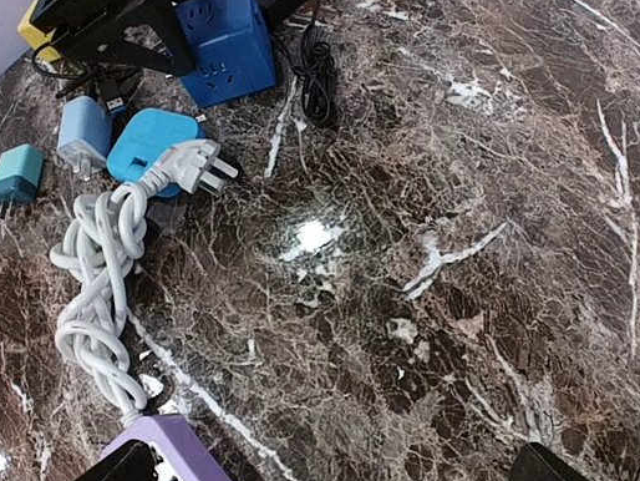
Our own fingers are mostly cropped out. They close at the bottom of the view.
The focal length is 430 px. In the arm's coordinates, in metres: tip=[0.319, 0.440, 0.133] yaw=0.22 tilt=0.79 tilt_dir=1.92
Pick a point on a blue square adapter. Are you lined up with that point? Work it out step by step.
Blue square adapter: at (224, 25)
Going straight down, the gripper lands at: (367, 435)
Offset right in the picture: about -0.075 m
Offset up in the picture: about 0.229 m
Picture right, in the arm's axes = (cos(yaw), sin(yaw)) = (cos(0.22), sin(0.22)) = (0.976, 0.218)
Picture up, in the arm's axes = (-sin(yaw), cos(yaw)) = (-0.218, 0.976)
Move = offset right * picture right + offset up * picture up = -0.075 * (0.976, 0.218) + 0.229 * (-0.218, 0.976) = (-0.123, 0.207) m
Target = tip + move = (0.319, 0.440) + (-0.123, 0.207) = (0.196, 0.647) m
Distance to move = sqrt((-0.123)^2 + 0.207^2) = 0.241 m
Lined up (within 0.02 m)? 0.241 >= 0.02, so no
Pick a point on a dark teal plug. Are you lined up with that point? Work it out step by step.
Dark teal plug: at (16, 177)
Going straight down, the gripper lands at: (367, 435)
Offset right in the picture: about -0.266 m
Offset up in the picture: about 0.167 m
Picture right, in the arm's axes = (cos(yaw), sin(yaw)) = (cos(0.22), sin(0.22)) = (0.976, 0.218)
Picture up, in the arm's axes = (-sin(yaw), cos(yaw)) = (-0.218, 0.976)
Move = offset right * picture right + offset up * picture up = -0.266 * (0.976, 0.218) + 0.167 * (-0.218, 0.976) = (-0.296, 0.105) m
Target = tip + move = (0.319, 0.440) + (-0.296, 0.105) = (0.023, 0.545) m
Distance to move = sqrt((-0.296)^2 + 0.105^2) = 0.314 m
Lined up (within 0.02 m)? 0.314 >= 0.02, so no
